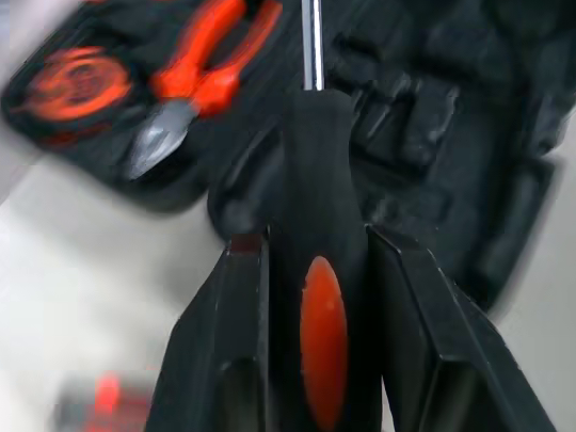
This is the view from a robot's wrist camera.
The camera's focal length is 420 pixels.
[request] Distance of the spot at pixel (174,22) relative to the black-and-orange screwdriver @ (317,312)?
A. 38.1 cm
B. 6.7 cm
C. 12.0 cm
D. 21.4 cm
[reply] D. 21.4 cm
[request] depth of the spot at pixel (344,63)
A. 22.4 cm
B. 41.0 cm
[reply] A. 22.4 cm
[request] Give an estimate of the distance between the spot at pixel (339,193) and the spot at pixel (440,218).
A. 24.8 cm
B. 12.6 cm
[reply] B. 12.6 cm
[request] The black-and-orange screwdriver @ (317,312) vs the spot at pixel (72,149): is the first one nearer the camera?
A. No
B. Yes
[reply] B. Yes
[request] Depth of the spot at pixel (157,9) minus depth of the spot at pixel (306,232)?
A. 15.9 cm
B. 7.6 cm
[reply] A. 15.9 cm
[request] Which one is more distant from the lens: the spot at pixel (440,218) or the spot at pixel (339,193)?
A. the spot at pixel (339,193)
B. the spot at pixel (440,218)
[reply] B. the spot at pixel (440,218)
